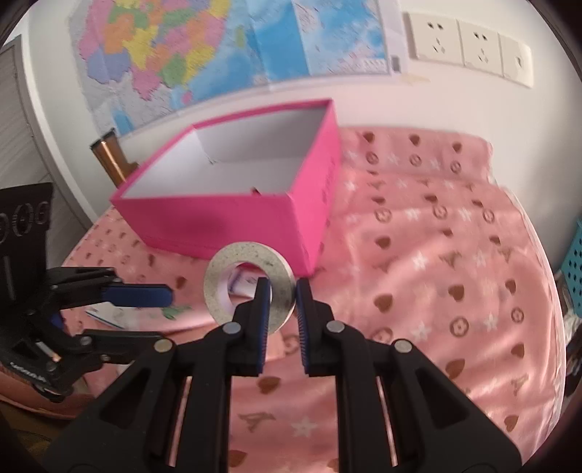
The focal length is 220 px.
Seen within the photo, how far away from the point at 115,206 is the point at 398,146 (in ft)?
1.500

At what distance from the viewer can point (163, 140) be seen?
0.516 meters

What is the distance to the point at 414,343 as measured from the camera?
145 millimetres

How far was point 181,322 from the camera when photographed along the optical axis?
0.180 metres

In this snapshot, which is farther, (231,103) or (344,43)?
(231,103)

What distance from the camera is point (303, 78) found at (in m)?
0.317

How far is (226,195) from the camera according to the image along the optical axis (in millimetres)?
172

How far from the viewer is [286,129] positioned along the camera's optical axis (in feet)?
1.185

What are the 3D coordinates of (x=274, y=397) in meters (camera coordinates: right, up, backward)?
(-0.007, -0.136, -0.143)

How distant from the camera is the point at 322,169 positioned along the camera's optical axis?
0.228 m

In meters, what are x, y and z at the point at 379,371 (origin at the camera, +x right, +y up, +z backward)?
(0.035, -0.052, -0.064)

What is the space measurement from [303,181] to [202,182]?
1.029ft

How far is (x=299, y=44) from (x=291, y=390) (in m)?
0.449

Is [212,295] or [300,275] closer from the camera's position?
[212,295]

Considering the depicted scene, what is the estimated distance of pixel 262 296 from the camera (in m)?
0.102

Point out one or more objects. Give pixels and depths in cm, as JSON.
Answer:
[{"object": "grey tape roll", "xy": [225, 276], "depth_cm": 14.0}, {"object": "pink box", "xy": [225, 218], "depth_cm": 19.3}, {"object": "pink patterned cloth", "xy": [437, 272], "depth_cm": 18.4}, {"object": "blurred white tube", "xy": [109, 313], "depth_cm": 21.7}]

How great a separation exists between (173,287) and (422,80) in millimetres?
475

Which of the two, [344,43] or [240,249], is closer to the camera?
[240,249]
